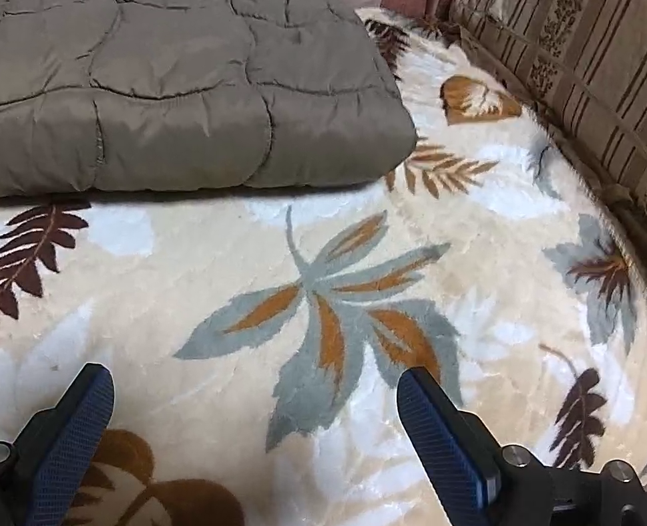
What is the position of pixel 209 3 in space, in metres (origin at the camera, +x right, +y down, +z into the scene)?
(-0.078, -0.195, 0.255)

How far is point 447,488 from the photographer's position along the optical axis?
8.1 centimetres

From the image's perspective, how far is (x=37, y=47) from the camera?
0.597 ft

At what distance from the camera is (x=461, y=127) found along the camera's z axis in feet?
1.303

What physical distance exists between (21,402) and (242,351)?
0.114 meters

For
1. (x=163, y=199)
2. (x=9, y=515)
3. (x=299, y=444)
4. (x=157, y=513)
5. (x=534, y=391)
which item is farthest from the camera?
(x=163, y=199)

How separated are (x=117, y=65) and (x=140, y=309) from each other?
14.3cm

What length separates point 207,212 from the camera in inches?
9.99

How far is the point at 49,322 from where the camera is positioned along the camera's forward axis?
0.578ft

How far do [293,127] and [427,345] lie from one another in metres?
0.143

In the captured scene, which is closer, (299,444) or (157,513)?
(157,513)

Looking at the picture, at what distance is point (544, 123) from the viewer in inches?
18.19

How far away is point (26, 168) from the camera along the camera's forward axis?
189 millimetres

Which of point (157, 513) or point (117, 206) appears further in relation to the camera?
point (117, 206)

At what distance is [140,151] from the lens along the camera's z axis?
0.207 meters

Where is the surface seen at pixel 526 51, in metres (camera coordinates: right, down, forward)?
(0.309, -0.299, 0.489)

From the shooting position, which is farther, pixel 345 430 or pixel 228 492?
pixel 345 430

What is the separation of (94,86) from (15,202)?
0.344 ft

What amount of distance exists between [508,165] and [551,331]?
0.188 metres

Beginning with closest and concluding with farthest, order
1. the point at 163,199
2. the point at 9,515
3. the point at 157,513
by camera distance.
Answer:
the point at 9,515 → the point at 157,513 → the point at 163,199

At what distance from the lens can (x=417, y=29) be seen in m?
0.581

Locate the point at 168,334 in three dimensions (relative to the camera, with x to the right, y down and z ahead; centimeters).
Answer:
(-7.7, 3.6, 19.3)

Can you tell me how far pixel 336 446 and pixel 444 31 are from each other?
67.9 centimetres
